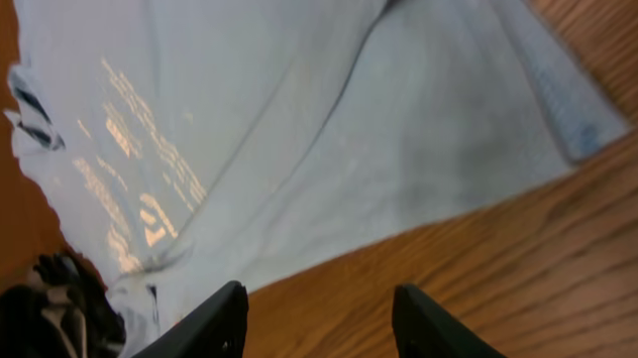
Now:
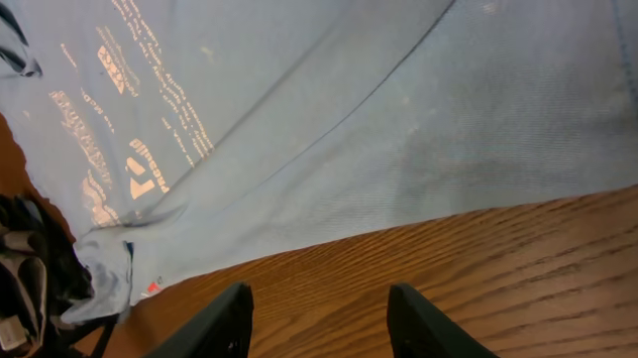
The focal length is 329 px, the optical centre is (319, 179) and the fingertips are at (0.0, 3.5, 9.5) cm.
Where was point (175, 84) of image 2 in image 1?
[169, 144]
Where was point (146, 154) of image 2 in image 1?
[155, 206]
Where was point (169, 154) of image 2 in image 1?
[172, 204]
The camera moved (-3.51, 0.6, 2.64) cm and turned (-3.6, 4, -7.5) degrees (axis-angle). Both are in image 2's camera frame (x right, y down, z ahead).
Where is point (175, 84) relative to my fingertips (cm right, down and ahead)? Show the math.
In image 1: (169, 144)
Lens distortion: small
With the camera's turn undone = (169, 144) rotated by (3.6, -4, 7.5) degrees = (146, 100)
Parallax in x = 146 − 175 = -29 px
Pixels from centre = 146 − 319 = -173 px
Depth = (focal length × move right − pixels from centre × move ahead) ÷ parallax = (329 × (-3.51) − (-173) × 2.64) ÷ (-29) = (-1154.79 − (-456.72)) ÷ (-29) = -698.07 ÷ (-29) = 24.1 cm
Right of the camera ≈ -10.7 cm
Down from the camera ≈ -7.1 cm
Offset = (right, down, depth) − fingertips = (-10.7, -7.1, 24.1) − (0.0, 3.5, 9.5) = (-10.7, -10.6, 14.6) cm
Between the fingers? no
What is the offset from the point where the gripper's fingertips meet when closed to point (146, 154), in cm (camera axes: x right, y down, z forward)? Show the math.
In image 1: (155, 206)
Lens distortion: small
With the camera's turn undone = (155, 206) rotated by (3.6, -4, 7.5) degrees = (125, 162)
Parallax in x = 125 − 146 = -21 px
Pixels from centre = 125 − 319 = -194 px
Depth = (focal length × move right − pixels from centre × move ahead) ÷ parallax = (329 × (-3.51) − (-194) × 2.64) ÷ (-21) = (-1154.79 − (-512.16)) ÷ (-21) = -642.63 ÷ (-21) = 30.6 cm
Right of the camera = (x − centre x) × depth ÷ focal length = (146 − 319) × 30.6 ÷ 329 = -16.1 cm
Down from the camera = (y − centre y) × depth ÷ focal length = (154 − 179) × 30.6 ÷ 329 = -2.3 cm
Offset = (right, down, depth) − fingertips = (-16.1, -2.3, 30.6) − (0.0, 3.5, 9.5) = (-16.1, -5.8, 21.1) cm
Between the fingers? no
